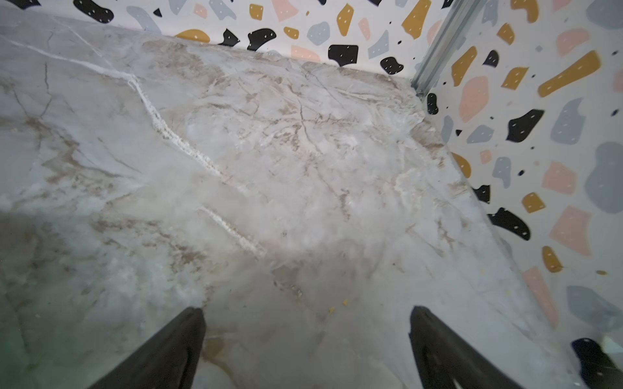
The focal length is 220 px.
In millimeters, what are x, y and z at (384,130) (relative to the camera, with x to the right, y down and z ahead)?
(108, -81, 302)

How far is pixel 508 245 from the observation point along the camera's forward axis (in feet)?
0.934

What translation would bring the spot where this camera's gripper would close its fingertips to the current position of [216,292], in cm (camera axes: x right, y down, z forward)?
(-6.5, 1.5, 6.0)

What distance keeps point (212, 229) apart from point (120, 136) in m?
0.134

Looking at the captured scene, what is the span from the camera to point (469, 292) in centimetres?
19.2

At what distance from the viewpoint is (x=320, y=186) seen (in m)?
0.225

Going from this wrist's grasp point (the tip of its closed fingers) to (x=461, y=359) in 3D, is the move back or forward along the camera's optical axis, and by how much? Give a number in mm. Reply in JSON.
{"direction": "back", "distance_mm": 30}

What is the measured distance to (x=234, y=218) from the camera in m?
0.188

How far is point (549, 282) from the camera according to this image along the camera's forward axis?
0.244 meters

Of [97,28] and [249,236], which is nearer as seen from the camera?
[249,236]

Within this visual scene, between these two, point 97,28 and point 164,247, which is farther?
point 97,28

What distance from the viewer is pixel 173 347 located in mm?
75

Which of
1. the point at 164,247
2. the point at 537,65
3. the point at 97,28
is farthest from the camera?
the point at 97,28

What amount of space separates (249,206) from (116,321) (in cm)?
11.1

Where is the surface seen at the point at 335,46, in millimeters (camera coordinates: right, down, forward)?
(52, -246, 393)

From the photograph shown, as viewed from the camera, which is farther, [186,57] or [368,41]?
[368,41]

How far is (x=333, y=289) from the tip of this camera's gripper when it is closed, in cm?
8.1

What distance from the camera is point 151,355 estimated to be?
66mm

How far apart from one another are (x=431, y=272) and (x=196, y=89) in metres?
0.321

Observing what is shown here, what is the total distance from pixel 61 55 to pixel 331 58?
0.379 metres

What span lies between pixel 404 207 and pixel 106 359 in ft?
0.837

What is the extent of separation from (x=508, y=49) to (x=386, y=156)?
0.230m

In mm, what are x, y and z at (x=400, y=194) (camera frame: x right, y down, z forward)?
(103, 2, 240)

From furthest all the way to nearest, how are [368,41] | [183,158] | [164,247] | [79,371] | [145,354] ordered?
[368,41] > [183,158] > [164,247] > [79,371] > [145,354]

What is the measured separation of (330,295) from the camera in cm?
16.8

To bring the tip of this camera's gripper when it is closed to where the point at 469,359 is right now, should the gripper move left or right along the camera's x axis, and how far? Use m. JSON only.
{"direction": "right", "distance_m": 0.047}

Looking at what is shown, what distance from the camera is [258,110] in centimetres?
27.3
